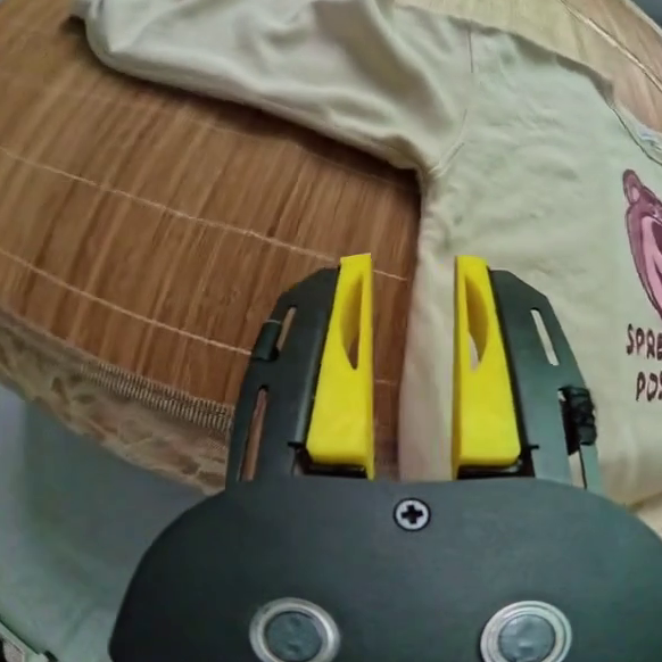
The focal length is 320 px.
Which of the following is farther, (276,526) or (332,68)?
(332,68)

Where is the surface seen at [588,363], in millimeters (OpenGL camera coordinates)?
(228, -41, -231)

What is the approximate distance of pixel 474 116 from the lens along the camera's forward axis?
23.9cm

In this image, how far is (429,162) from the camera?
21.2 cm

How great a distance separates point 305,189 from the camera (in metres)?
0.221

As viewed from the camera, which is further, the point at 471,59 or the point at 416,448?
the point at 471,59

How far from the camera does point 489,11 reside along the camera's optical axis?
26.7 centimetres

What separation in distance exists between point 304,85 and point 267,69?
0.131ft

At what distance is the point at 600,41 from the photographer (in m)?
0.312

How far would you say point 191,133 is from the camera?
213mm

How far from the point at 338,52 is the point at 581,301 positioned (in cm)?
33.2

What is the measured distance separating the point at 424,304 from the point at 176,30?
0.339m

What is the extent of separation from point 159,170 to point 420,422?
258 millimetres

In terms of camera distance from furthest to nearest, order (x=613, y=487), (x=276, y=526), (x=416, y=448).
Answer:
1. (x=613, y=487)
2. (x=416, y=448)
3. (x=276, y=526)

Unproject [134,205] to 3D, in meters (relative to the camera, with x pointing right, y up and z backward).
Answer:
(-0.148, 0.081, -0.206)

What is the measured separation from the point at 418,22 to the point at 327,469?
42.0 cm

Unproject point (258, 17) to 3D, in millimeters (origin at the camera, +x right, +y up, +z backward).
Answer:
(-94, 294, -218)

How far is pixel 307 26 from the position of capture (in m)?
0.222

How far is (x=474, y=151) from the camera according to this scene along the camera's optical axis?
235 mm

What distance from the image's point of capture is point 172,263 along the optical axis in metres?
0.207

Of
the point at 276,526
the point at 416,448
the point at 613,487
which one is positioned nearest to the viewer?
the point at 276,526

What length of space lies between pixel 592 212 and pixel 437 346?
0.249 metres
